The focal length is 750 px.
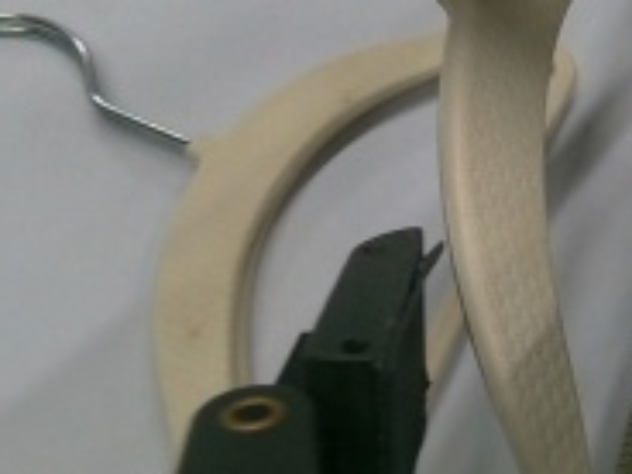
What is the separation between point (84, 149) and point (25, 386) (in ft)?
0.195

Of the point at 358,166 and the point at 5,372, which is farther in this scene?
the point at 358,166

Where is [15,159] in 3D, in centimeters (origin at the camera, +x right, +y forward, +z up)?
(-6.9, 19.4, 1.8)

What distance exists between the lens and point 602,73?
206 mm

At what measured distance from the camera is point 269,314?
17.1cm

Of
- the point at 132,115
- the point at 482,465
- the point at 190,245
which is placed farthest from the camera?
the point at 132,115

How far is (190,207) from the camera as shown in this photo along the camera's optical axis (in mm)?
183

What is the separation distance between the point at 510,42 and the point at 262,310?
0.286 feet

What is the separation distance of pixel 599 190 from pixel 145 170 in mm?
113

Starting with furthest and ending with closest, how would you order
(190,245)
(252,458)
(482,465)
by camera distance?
(190,245)
(482,465)
(252,458)

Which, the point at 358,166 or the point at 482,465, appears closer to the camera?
the point at 482,465

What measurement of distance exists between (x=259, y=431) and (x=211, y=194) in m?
0.119

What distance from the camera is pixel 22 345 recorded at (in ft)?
0.558

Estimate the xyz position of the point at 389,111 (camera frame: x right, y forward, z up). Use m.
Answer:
(0.020, 0.200, 0.033)

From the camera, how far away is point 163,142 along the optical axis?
0.643 feet

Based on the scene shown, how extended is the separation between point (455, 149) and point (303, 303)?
3.09 inches

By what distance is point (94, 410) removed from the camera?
0.162m

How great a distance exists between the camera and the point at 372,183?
188 mm

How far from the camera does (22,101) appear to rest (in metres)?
0.203

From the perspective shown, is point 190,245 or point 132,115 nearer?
point 190,245

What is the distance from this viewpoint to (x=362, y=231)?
0.596 ft

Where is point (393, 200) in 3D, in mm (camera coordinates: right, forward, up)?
(20, 185, 9)

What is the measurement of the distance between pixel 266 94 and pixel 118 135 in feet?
0.123
